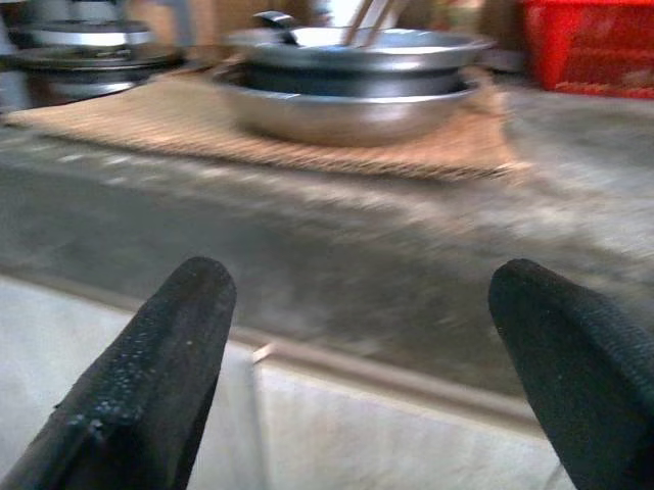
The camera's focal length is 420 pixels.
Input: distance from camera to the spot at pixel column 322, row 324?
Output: 0.204 m
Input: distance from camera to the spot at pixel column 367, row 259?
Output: 0.174 m
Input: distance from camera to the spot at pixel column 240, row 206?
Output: 0.185 m
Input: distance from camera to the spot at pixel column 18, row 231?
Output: 0.251 m
